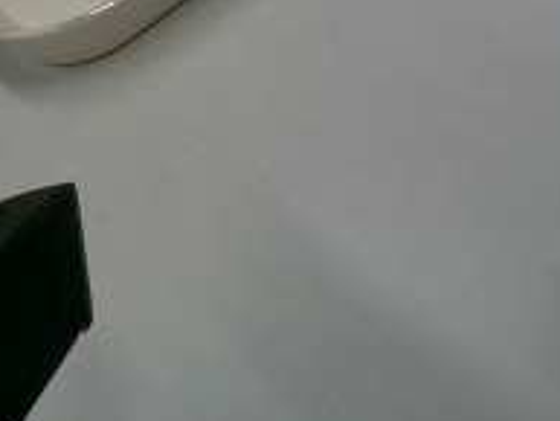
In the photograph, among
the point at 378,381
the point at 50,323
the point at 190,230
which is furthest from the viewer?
the point at 190,230

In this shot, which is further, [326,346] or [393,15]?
[393,15]

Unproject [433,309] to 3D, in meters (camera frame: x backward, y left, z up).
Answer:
(-0.122, -0.030, -0.019)

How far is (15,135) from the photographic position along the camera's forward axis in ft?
0.581

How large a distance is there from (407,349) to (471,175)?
42mm

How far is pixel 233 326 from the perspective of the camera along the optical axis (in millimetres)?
130

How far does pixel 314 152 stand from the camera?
15.0 centimetres

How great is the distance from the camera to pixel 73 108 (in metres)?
0.178

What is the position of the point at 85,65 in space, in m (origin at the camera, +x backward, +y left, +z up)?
(-0.188, 0.057, 0.043)

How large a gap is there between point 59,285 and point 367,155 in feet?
0.264

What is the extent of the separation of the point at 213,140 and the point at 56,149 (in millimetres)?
43

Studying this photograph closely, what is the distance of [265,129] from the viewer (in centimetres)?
15.8

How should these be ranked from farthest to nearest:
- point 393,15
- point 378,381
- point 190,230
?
point 393,15
point 190,230
point 378,381

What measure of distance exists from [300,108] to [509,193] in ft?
0.184

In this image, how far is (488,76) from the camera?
15.1cm

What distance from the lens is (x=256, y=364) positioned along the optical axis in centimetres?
12.4

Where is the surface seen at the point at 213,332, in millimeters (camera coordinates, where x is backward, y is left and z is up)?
(-130, 13, -24)

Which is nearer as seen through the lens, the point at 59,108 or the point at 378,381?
the point at 378,381

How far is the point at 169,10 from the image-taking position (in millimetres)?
191

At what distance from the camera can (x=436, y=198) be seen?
0.135m

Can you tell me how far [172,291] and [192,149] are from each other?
39 millimetres

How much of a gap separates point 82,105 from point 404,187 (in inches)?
3.71
